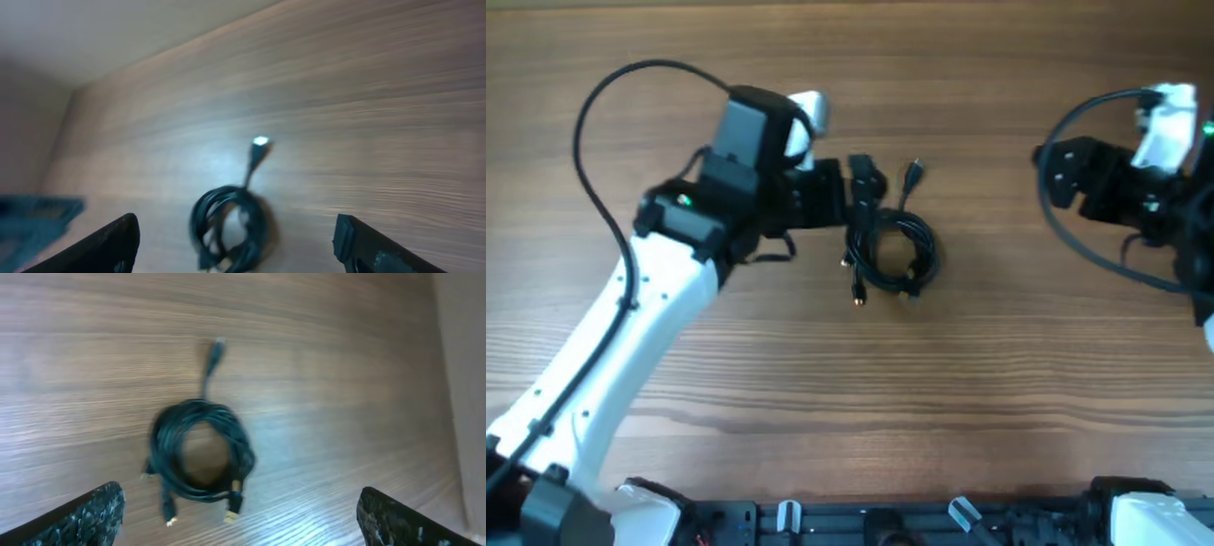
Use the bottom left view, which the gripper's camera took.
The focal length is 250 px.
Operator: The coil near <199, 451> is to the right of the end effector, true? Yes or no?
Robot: No
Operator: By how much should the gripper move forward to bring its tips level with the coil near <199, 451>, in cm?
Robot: 17.5 cm
